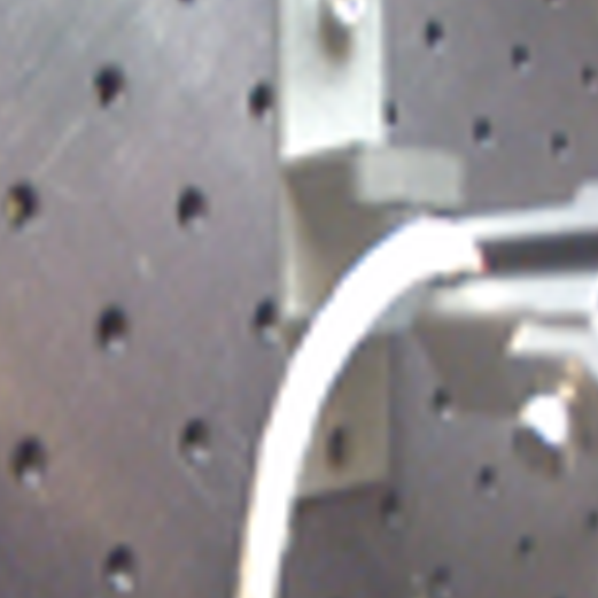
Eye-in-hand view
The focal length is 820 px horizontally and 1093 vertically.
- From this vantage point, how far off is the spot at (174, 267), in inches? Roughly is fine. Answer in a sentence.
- Looking through the camera, the spot at (174, 267) is about 6 in away.
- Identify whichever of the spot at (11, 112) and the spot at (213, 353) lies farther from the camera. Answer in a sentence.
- Between the spot at (11, 112) and the spot at (213, 353), the more distant from the lens is the spot at (213, 353).
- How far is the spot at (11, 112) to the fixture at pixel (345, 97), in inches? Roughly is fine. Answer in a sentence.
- The straight-line distance between the spot at (11, 112) and the fixture at pixel (345, 97) is 3 in.
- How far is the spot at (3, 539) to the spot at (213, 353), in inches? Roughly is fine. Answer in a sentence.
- The real-world distance between the spot at (3, 539) and the spot at (213, 353) is approximately 2 in.
